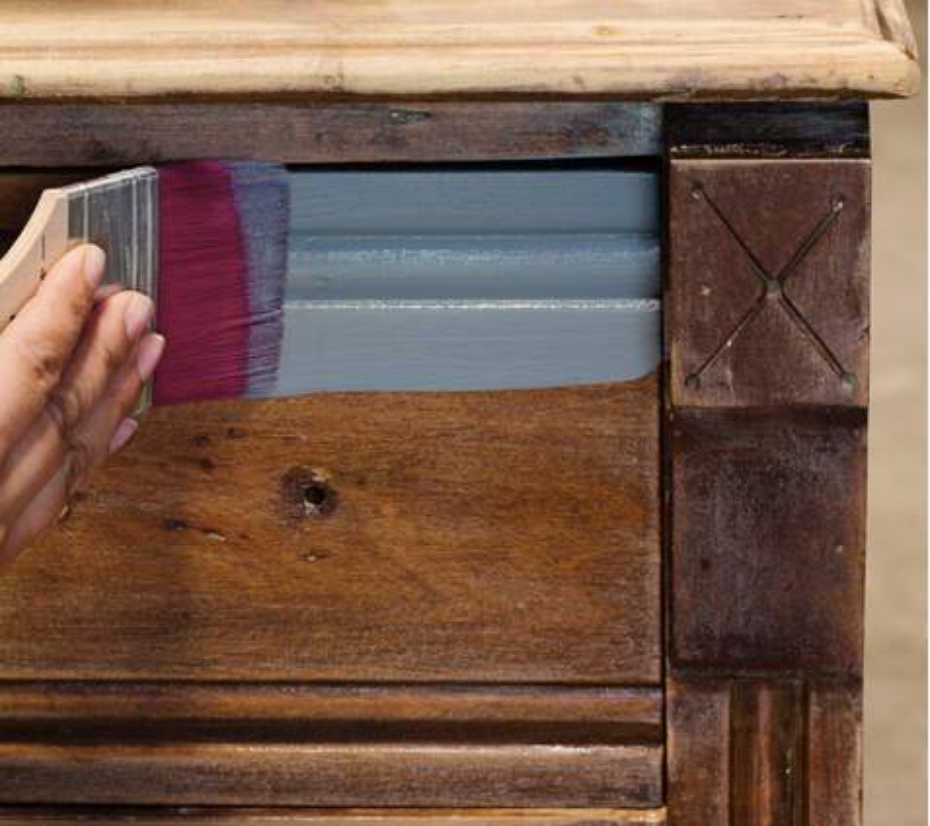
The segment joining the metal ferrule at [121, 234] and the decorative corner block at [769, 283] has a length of 20.5 centimeters.
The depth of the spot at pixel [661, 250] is 55.3 centimeters.
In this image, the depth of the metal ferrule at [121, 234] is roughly 53.2 centimeters.
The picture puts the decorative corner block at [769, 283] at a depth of 54.0 centimeters.
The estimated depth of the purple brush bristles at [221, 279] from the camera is 55.7 centimeters.
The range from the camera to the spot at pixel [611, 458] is 57.3 centimeters.
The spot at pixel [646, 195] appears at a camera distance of 55.2 centimeters.
